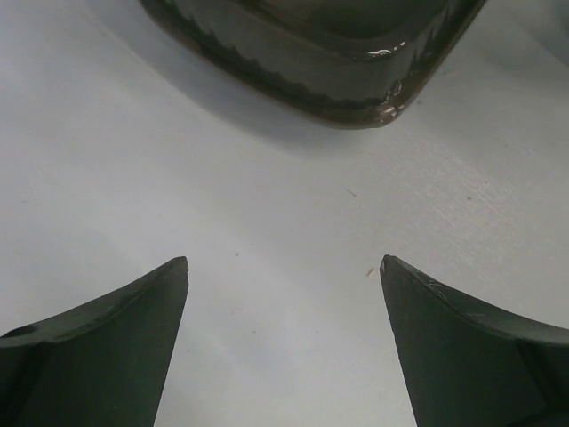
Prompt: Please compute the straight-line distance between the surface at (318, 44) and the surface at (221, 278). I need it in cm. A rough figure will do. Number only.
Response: 21

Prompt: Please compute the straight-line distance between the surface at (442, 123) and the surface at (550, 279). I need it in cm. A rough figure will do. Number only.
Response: 17

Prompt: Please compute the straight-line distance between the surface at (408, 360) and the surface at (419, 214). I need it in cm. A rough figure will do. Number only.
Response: 21

